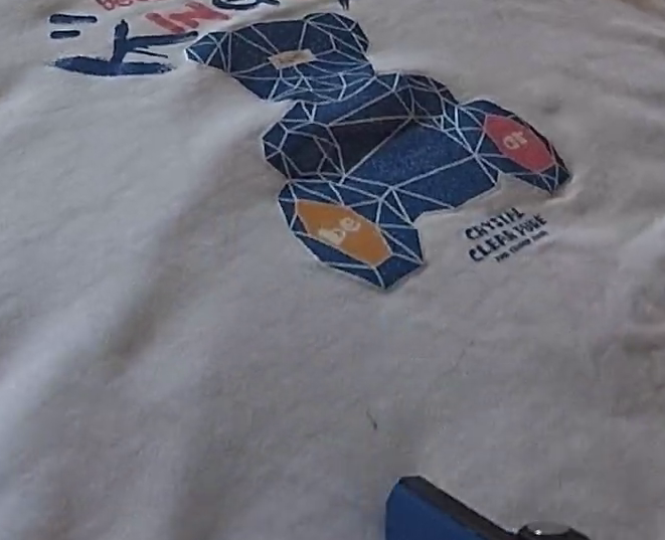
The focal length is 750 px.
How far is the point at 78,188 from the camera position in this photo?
199mm

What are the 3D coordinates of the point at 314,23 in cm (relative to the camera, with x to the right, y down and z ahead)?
(-0.4, -9.3, 27.5)

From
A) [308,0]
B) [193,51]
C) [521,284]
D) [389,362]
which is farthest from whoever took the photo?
[308,0]

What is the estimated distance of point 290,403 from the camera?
0.546 ft

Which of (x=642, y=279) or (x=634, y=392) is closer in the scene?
(x=634, y=392)

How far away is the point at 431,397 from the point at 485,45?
165 millimetres

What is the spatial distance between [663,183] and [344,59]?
0.405ft

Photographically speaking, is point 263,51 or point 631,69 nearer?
point 263,51

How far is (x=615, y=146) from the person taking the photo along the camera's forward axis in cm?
25.8

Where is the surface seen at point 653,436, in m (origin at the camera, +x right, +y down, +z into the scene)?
(0.084, 0.040, 0.178)

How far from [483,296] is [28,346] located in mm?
116

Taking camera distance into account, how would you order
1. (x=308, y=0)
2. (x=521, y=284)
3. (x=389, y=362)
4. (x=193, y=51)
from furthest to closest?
1. (x=308, y=0)
2. (x=193, y=51)
3. (x=521, y=284)
4. (x=389, y=362)

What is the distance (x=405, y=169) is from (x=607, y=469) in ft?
0.348

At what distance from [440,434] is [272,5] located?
0.182 m

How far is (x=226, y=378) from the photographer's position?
0.167 meters

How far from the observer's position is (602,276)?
0.211 metres

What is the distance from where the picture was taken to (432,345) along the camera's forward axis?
0.184 metres

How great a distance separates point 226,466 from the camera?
6.04 inches

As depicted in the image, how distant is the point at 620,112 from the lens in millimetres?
273

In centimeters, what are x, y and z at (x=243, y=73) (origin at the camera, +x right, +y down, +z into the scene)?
(-2.8, -6.7, 24.9)

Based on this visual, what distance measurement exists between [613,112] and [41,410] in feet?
0.750

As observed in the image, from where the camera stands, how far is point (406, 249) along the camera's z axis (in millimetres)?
201

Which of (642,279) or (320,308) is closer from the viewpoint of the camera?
(320,308)
